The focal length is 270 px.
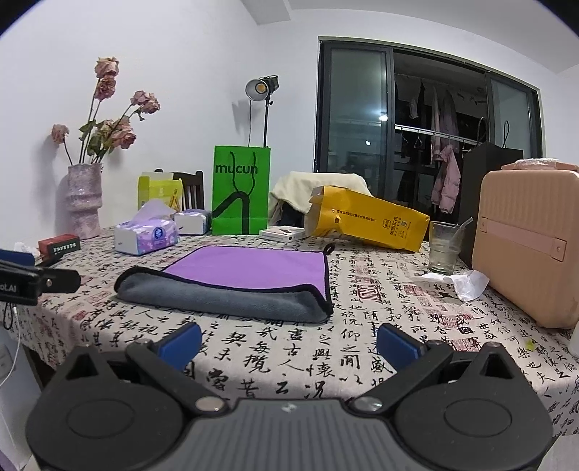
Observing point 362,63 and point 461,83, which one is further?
point 461,83

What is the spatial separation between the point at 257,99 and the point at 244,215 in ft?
4.712

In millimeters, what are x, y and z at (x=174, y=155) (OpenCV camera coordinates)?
(-628, -554, 1261)

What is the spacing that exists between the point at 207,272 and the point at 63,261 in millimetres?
376

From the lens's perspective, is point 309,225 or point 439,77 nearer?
point 309,225

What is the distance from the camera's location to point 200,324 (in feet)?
0.947

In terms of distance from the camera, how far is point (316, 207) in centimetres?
68.3

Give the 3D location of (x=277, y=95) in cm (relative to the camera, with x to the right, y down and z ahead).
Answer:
(-13.2, -142.1, 202.3)

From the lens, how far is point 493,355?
68mm

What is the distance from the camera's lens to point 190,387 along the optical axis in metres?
0.060

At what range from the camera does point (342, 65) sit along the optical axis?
6.483 ft

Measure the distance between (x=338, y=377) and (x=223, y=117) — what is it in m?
1.955

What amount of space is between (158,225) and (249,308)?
39.6 cm

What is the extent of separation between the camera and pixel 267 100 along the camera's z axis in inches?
72.11

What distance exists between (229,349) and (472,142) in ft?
11.675

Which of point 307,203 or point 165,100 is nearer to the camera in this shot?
point 165,100

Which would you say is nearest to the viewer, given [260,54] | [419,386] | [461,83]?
[419,386]

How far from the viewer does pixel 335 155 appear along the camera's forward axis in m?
2.248

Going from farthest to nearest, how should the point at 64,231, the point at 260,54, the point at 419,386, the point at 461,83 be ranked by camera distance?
the point at 461,83, the point at 260,54, the point at 64,231, the point at 419,386

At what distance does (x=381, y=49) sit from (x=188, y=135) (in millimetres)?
1931

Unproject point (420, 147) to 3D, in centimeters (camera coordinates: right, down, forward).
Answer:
(163.5, -141.7, 292.6)

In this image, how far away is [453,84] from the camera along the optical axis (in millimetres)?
2486

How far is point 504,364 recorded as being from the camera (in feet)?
0.202
